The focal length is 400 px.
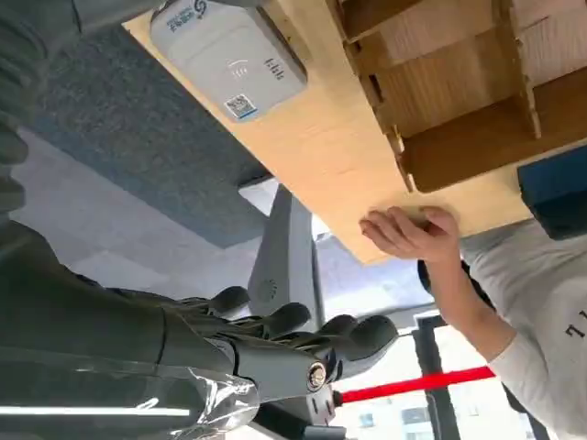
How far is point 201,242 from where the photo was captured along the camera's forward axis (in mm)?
2146

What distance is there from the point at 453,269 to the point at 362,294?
2424 mm

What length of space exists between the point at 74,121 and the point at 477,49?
4.718 feet

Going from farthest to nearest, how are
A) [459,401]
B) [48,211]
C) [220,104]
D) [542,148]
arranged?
[459,401] > [48,211] > [220,104] > [542,148]

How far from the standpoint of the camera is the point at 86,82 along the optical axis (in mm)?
1255

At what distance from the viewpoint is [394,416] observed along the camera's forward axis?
3164 millimetres

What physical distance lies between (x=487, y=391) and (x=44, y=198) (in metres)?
3.142

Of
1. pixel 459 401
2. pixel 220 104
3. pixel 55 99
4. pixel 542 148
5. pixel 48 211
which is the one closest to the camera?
pixel 542 148

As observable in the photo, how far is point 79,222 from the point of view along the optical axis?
192.8 cm

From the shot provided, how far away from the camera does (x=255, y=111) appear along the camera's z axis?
0.382 meters

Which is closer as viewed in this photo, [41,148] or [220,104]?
[220,104]

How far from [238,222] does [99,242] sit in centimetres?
77.5

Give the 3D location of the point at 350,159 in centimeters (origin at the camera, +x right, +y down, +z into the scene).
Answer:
(7.2, -7.6, 49.8)

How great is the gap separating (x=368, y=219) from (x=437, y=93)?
12.09 inches

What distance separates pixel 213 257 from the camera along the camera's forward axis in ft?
7.555

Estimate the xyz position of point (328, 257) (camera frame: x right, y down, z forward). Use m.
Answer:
(0.214, 0.226, 2.412)

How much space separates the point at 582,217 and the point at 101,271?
2.470 meters

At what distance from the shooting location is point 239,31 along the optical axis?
1.022ft

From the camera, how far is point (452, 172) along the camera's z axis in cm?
31.9

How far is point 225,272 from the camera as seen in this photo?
2.488 meters

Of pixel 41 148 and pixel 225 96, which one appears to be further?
pixel 41 148

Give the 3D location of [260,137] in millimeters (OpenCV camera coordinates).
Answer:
(-38, -94, 456)

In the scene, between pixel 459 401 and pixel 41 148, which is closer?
pixel 41 148
